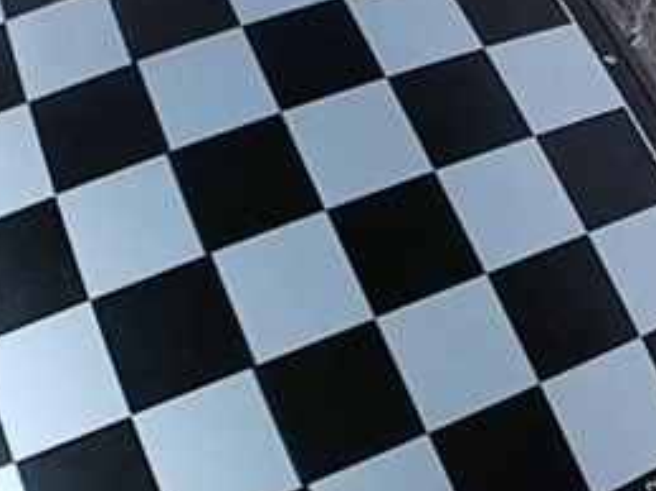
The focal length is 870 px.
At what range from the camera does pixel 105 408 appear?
0.668ft

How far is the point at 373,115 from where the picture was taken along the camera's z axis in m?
0.237

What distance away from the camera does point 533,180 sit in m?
0.232

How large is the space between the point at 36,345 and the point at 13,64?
8.5 cm

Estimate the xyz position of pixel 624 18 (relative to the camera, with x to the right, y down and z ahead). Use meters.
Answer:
(0.100, -0.078, 0.278)

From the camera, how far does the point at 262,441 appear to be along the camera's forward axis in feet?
0.665

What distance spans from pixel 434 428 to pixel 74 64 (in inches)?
5.58

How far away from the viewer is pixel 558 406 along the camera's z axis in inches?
8.25

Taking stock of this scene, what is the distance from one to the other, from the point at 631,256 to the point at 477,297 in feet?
0.151

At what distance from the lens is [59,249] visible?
21.8 centimetres

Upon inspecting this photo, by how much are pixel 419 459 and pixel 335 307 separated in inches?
1.69

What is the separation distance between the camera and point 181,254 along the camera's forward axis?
0.719 ft

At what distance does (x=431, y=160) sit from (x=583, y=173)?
4.3cm

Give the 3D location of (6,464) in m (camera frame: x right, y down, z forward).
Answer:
(-0.079, 0.052, 0.197)

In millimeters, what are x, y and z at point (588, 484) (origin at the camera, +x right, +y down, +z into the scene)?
(65, 59, 203)

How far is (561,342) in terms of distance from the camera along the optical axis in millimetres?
216

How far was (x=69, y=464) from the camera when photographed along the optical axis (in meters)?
0.198
